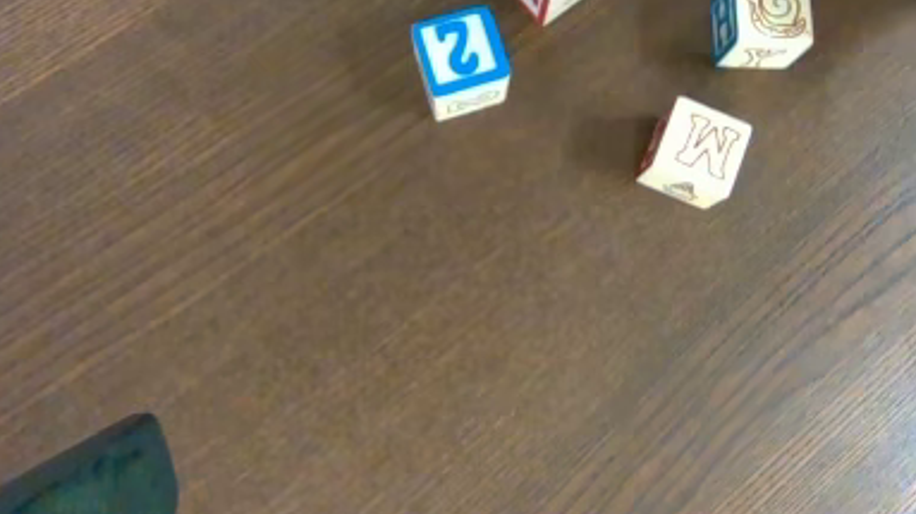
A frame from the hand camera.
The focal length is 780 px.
[request] to avoid bumping into the blue-topped cube at pixel x=458, y=46, should the gripper go left or right?
[reply] right
[request] Which way, left or right, should the small pale natural-wood alphabet cube at pixel x=697, y=149 be dragged across the image to reach the blue-topped cube at pixel x=458, y=46?
[reply] left
[request] To put the blue-topped cube at pixel x=458, y=46 at the small pale natural-wood alphabet cube at pixel x=697, y=149, which way in the frame must it move? Answer with up or down.
[reply] down
[request] Would 280 mm of travel straight ahead put the fingertips further forward than the small pale natural-wood alphabet cube at pixel x=697, y=149?
[reply] Yes
